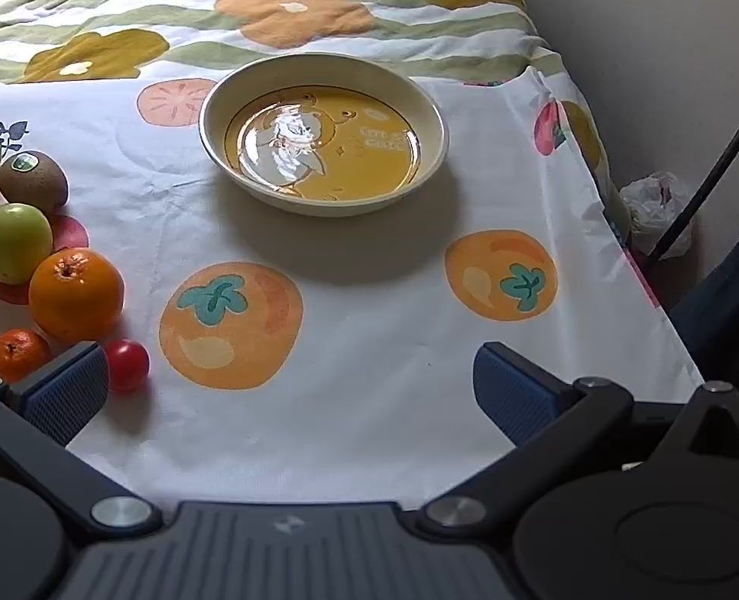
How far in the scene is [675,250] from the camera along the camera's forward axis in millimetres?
844

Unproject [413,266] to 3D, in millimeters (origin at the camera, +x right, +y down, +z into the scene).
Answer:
(31, -23, 405)

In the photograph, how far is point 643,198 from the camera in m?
0.90

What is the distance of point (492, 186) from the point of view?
463 mm

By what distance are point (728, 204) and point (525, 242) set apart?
1.878 feet

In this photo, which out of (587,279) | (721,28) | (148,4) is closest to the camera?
(587,279)

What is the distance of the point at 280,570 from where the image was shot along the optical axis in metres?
0.05

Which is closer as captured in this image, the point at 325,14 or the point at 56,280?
the point at 56,280

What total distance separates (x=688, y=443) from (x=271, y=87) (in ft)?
1.57

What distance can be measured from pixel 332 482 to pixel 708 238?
2.643 feet

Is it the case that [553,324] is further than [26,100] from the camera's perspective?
No

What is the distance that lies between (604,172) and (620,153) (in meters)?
0.32

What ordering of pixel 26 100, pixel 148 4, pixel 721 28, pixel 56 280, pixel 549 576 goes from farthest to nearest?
1. pixel 148 4
2. pixel 721 28
3. pixel 26 100
4. pixel 56 280
5. pixel 549 576

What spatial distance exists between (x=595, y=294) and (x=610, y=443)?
1.026 ft

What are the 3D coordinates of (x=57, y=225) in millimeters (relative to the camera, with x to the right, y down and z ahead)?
(-232, -51, 378)

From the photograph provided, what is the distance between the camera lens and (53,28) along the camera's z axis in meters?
0.85

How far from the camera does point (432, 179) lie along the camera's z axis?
1.500 feet

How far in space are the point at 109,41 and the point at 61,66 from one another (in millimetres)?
94

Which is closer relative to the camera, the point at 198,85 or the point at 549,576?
the point at 549,576

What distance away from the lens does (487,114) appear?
523mm

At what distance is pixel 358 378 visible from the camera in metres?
0.35

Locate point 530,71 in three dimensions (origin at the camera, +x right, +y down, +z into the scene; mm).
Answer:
(170, -225, 532)

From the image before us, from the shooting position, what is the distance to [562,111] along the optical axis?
495 mm
